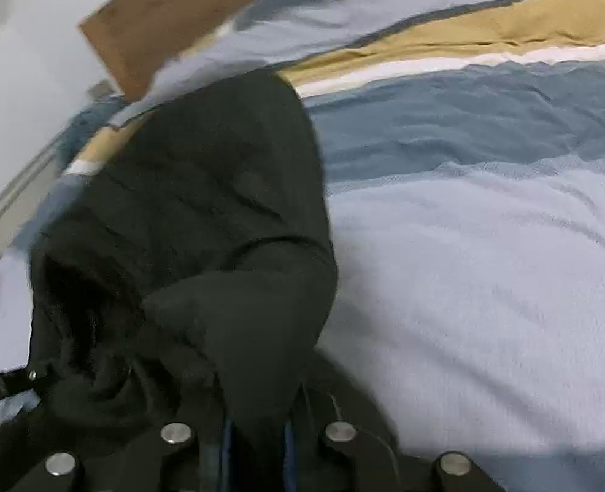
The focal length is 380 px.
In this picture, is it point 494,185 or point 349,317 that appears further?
point 494,185

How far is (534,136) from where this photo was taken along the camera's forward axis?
39.2 centimetres

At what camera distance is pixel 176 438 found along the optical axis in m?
0.068

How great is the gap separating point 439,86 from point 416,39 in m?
0.216

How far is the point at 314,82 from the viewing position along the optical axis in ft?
2.475

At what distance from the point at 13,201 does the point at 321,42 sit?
1.483m

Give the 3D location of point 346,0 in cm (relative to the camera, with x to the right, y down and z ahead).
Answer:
(13.3, -63.0, 82.1)

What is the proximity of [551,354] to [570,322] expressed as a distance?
0.033m

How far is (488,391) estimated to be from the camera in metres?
0.227

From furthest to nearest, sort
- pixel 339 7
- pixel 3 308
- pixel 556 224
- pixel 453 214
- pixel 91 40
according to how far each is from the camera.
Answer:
pixel 91 40, pixel 339 7, pixel 3 308, pixel 453 214, pixel 556 224

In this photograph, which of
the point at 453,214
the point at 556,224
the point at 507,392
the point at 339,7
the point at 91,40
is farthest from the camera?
the point at 91,40

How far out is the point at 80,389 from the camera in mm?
186

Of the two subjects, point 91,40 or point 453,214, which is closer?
point 453,214

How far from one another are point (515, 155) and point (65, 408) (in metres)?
0.483

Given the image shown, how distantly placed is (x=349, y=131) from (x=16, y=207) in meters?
1.592

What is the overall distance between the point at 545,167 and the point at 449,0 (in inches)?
22.00

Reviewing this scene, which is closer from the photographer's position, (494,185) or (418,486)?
(418,486)

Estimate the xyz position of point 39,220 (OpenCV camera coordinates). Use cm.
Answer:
(-71.6, -7.7, 85.5)

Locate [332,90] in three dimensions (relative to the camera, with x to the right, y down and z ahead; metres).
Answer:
(0.064, -0.304, 0.698)

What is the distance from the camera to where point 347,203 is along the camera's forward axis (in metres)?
0.437

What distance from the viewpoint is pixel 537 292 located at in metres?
0.264

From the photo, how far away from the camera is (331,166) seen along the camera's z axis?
0.505 metres

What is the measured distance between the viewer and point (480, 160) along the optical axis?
397 millimetres
